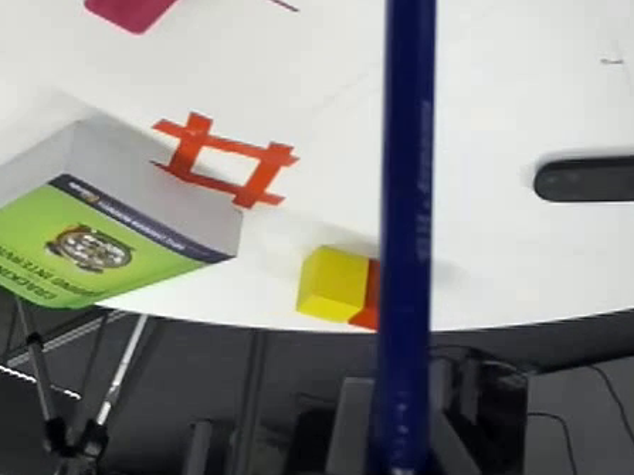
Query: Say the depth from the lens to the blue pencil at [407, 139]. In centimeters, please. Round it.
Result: Around 15 cm.
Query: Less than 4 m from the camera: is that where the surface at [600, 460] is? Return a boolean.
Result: True
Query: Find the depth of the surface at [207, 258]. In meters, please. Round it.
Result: It's 0.86 m away.
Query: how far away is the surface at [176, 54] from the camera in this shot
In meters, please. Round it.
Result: Close to 0.69 m.
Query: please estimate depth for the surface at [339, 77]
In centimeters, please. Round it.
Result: Somewhere near 69 cm.
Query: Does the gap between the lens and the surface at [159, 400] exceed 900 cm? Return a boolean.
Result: False
